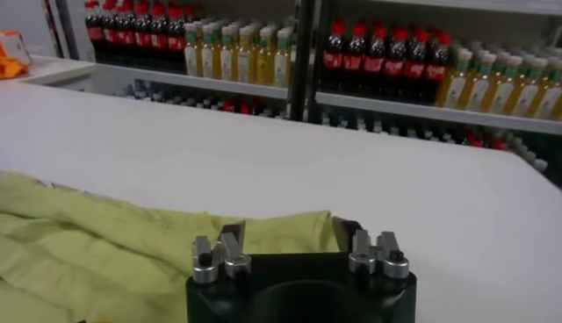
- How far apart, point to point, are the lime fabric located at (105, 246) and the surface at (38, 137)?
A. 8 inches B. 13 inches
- B.
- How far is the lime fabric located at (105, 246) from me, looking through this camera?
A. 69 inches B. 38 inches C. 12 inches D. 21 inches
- C.
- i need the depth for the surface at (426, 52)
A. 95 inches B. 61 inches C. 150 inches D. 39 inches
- D.
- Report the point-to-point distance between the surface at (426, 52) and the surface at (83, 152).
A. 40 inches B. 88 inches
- A.
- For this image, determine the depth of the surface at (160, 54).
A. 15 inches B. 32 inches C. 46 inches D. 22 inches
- C.
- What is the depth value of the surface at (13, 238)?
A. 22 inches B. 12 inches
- B.
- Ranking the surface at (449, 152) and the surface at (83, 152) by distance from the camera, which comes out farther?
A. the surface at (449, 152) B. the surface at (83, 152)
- A.
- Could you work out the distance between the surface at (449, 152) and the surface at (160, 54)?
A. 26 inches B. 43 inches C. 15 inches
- B.
